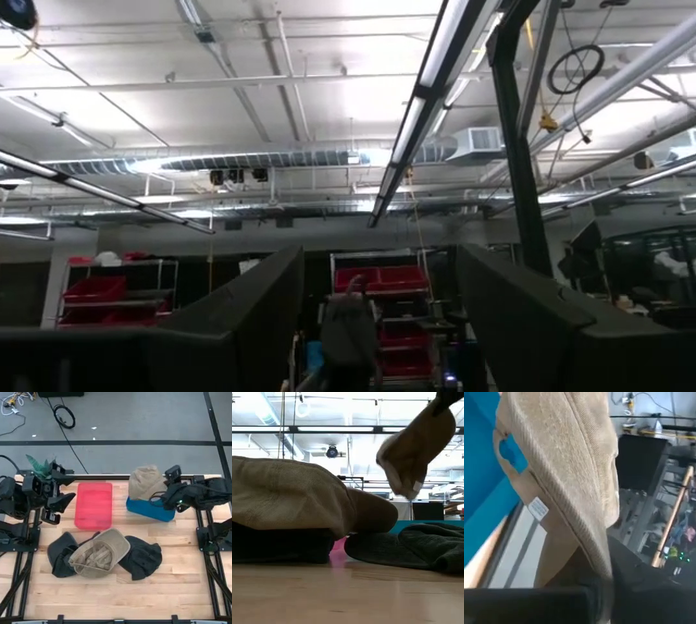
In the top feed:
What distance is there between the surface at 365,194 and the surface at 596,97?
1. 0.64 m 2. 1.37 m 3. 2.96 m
3.
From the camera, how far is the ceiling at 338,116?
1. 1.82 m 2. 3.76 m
2.
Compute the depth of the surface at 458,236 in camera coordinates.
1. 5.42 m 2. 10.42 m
1.
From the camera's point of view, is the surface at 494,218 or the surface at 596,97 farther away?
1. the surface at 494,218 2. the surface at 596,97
1.
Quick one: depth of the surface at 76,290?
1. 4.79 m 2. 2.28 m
1.
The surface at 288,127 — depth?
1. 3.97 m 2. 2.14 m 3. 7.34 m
1.
